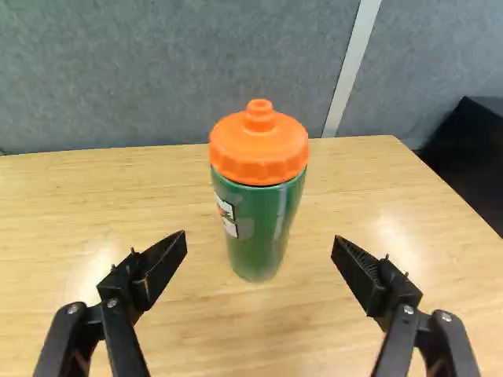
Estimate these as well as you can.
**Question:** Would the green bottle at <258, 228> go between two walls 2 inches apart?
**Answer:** No

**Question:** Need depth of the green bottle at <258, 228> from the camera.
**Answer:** 0.143 metres.

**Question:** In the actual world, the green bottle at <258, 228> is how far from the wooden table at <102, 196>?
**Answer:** Around 0.348 metres, point to point.

